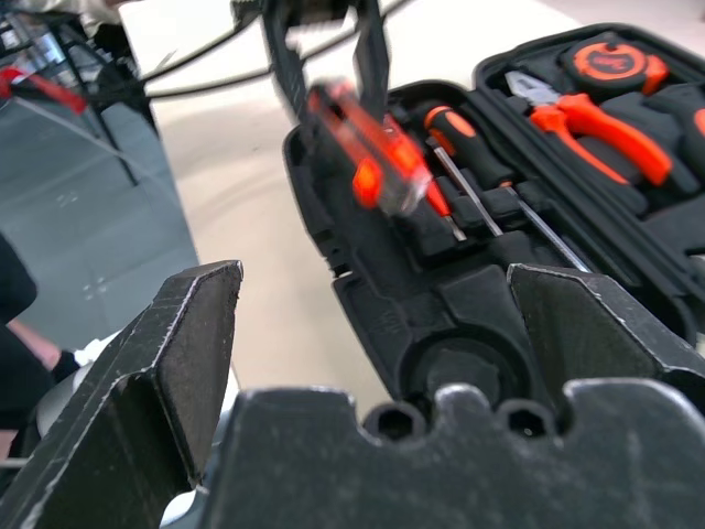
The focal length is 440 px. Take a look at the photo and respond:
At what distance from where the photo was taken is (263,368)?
0.24m

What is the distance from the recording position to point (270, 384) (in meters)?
0.23

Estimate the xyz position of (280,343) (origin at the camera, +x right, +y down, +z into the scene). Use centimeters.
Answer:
(-3.7, 4.4, 24.4)

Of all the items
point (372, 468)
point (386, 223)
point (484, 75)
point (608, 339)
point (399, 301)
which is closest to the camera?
point (372, 468)

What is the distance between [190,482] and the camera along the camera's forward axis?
69 millimetres

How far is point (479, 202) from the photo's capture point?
254mm

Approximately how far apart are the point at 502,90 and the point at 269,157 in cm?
18.2

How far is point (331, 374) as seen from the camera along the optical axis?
0.755 ft

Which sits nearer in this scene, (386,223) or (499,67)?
(386,223)

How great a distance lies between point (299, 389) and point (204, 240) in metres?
0.26

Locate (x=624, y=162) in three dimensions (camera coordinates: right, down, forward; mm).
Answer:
(166, -61, 261)

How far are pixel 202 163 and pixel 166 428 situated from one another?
30.9 cm

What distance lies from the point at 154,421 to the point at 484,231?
21.7cm

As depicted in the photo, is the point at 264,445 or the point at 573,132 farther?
the point at 573,132

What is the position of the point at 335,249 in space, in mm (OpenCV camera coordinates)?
(-7, -8, 240)

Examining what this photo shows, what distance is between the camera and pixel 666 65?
0.979 feet

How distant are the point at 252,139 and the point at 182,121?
7.5cm

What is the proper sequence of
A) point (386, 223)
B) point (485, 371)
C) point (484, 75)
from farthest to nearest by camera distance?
point (484, 75) > point (386, 223) > point (485, 371)

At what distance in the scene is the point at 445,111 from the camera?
29.7 centimetres

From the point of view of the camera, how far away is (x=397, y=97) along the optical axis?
0.32 m

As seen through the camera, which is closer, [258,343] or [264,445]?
[264,445]

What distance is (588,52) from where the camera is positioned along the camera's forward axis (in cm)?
31.3

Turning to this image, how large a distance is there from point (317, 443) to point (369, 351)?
16.2 cm
